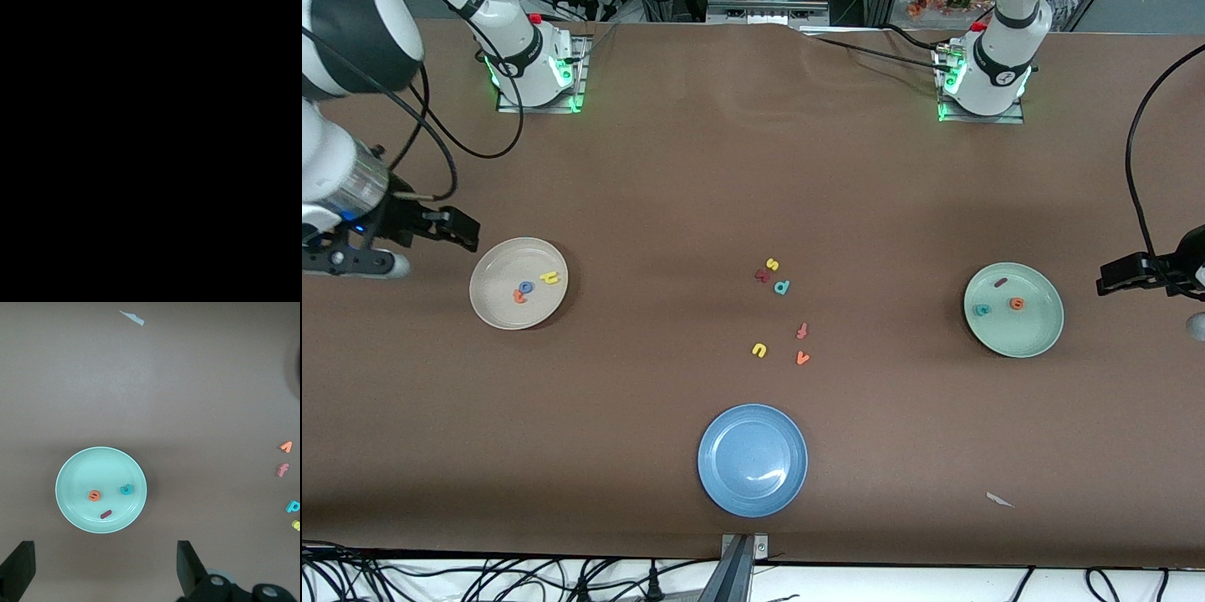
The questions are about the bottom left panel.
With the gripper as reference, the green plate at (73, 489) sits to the left.
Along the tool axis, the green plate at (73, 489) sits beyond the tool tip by 37.4 cm.
